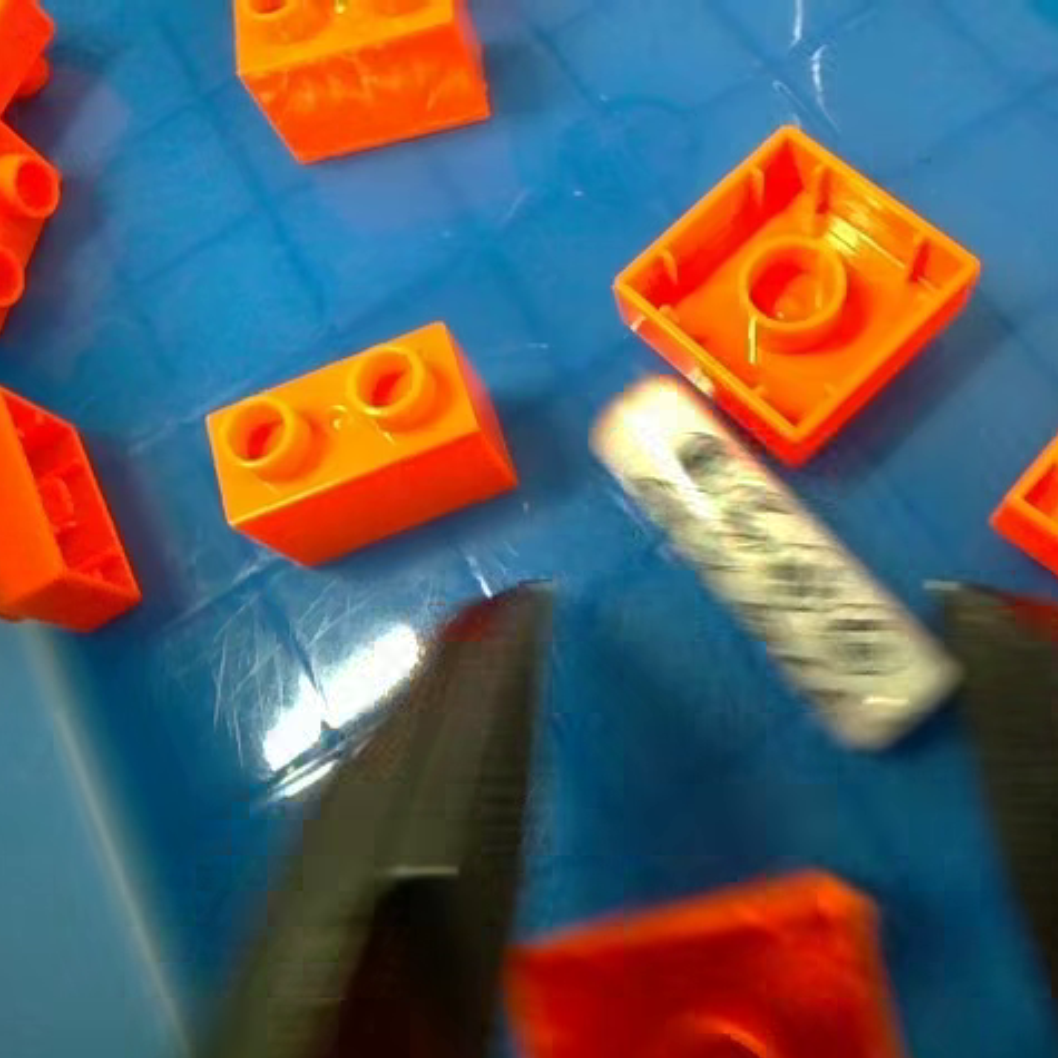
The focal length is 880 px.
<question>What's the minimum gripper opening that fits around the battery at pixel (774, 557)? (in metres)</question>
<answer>Approximately 0.015 m.</answer>
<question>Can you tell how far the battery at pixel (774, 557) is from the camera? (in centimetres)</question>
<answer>I'd say 10.1 cm.</answer>
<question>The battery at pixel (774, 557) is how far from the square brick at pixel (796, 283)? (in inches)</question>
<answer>It comes to 1.6 in.</answer>
